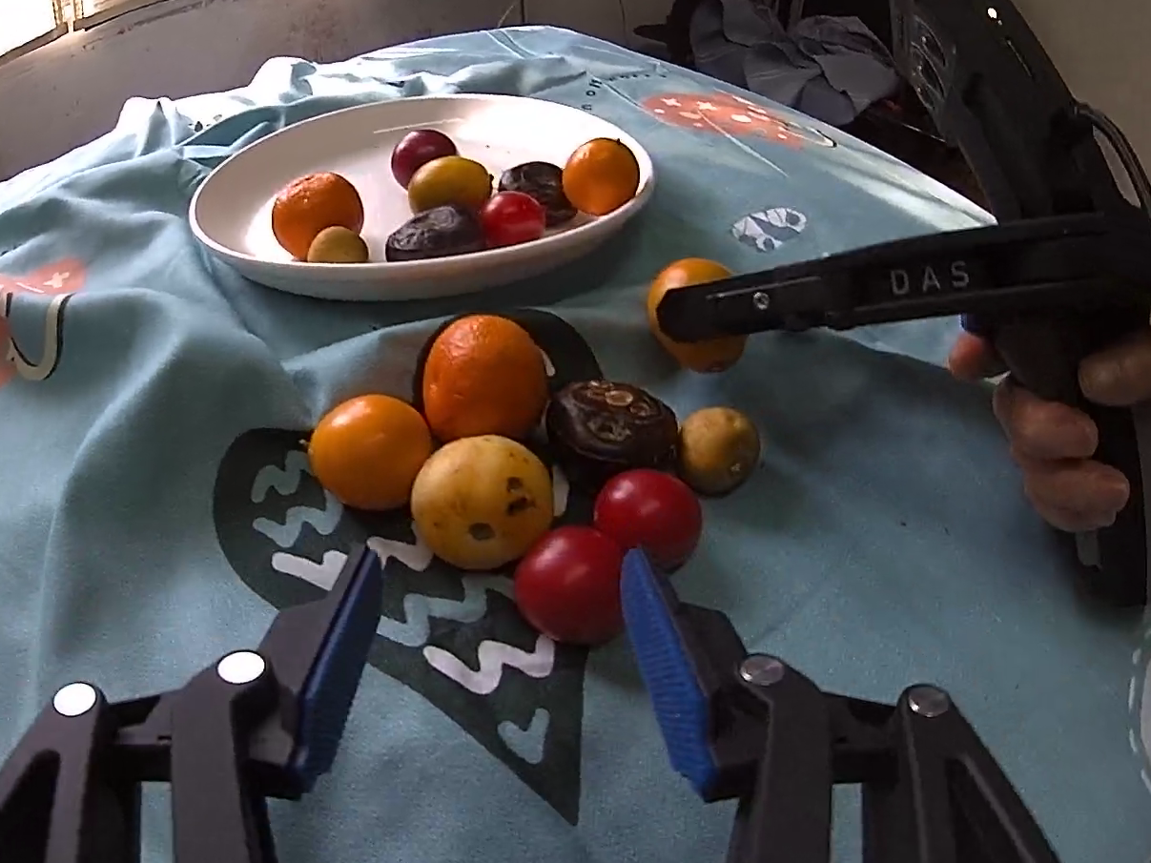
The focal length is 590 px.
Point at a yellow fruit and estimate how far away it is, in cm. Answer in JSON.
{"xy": [483, 501], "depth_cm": 14.7}
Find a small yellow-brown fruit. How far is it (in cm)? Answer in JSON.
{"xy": [720, 451], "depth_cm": 17.0}
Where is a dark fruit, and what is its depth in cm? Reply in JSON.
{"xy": [610, 422], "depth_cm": 17.5}
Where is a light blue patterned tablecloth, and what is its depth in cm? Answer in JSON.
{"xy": [24, 518], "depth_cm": 16.5}
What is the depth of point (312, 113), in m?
0.386
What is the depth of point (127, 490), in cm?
16.5
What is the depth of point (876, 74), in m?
0.847
